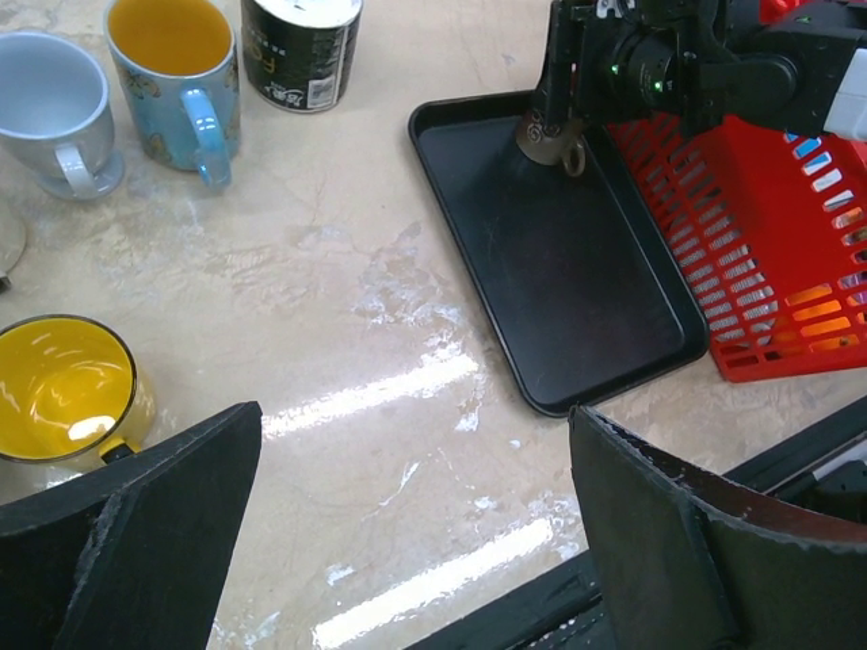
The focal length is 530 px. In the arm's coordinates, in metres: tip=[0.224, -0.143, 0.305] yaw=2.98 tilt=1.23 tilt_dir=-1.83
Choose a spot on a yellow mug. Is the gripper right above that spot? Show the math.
Yellow mug: at (61, 386)
Where the gripper would land: (320, 492)
Error right in the picture ≈ -0.186 m
Error up in the picture ≈ 0.065 m
Picture right, in the arm's axes = (cos(yaw), sin(yaw)) = (cos(2.98), sin(2.98)) = (-0.987, 0.161)
Picture up, in the arm's axes = (-sin(yaw), cos(yaw)) = (-0.161, -0.987)
Move = error right * picture right + error up * picture up = -0.186 * (-0.987, 0.161) + 0.065 * (-0.161, -0.987) = (0.173, -0.094) m
Goal = tip + move = (0.224, -0.143) + (0.173, -0.094) = (0.397, -0.237) m
Length of the move = sqrt(0.173^2 + (-0.094)^2) = 0.197 m
Lined up (within 0.02 m)? 0.197 >= 0.02, so no
